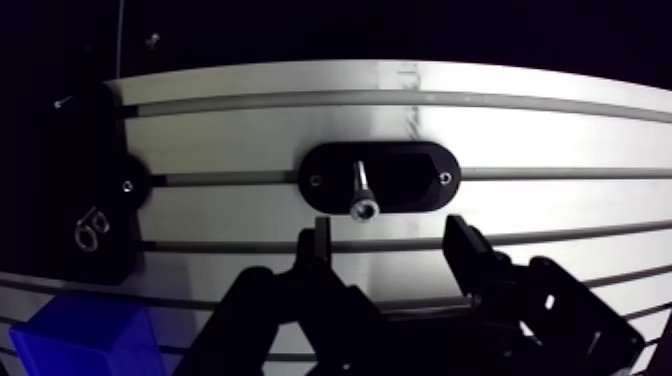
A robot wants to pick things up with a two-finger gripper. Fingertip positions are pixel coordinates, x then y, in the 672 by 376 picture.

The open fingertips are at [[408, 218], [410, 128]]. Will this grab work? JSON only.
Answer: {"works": true}

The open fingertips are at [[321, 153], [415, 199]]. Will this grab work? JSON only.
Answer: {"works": true}

